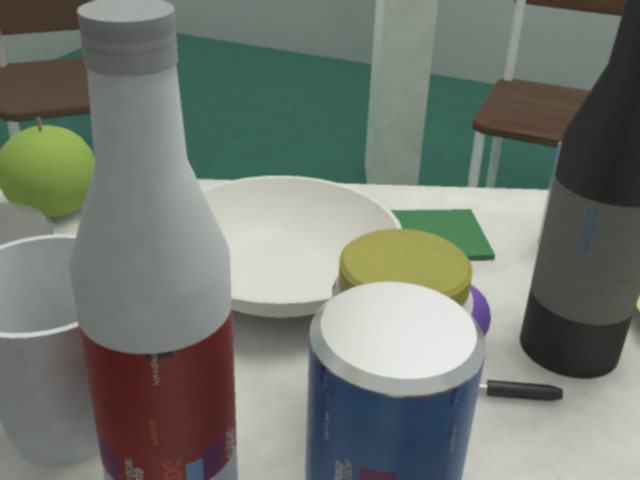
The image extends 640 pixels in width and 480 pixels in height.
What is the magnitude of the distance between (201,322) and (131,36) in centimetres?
10.5

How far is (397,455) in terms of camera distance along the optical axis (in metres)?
0.270

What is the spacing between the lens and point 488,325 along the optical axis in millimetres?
445

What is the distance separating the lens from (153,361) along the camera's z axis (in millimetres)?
276

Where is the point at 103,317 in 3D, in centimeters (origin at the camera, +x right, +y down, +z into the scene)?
(-7.7, 2.8, 26.9)

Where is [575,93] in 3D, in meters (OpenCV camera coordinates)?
(0.760, -0.435, 2.241)

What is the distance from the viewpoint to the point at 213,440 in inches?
12.26

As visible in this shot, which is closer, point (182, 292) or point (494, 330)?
point (182, 292)

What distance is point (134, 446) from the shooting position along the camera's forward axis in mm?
299

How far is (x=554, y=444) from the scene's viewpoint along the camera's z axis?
398mm

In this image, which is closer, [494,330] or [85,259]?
[85,259]

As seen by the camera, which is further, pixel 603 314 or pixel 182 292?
pixel 603 314

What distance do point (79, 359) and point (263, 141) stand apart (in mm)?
2696

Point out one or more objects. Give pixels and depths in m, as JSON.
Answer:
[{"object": "cup", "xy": [43, 359], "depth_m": 0.326}, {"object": "bowl", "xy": [290, 239], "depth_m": 0.557}]

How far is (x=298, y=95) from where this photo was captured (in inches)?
135.49

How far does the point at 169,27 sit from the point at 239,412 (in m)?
0.236

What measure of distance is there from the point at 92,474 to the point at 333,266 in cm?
22.2

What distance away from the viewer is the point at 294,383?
43.1 centimetres
